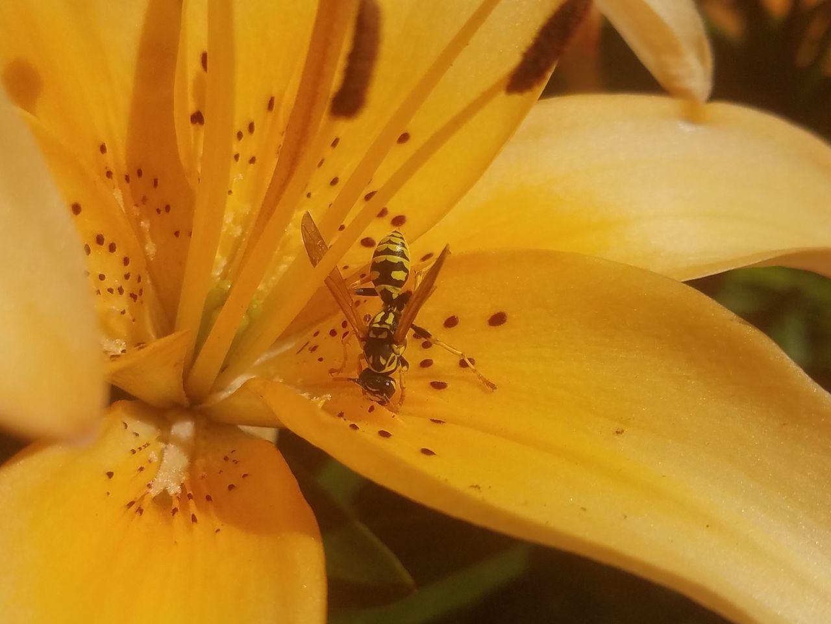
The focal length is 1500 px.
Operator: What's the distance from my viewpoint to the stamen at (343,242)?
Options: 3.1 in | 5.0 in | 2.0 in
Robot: 5.0 in
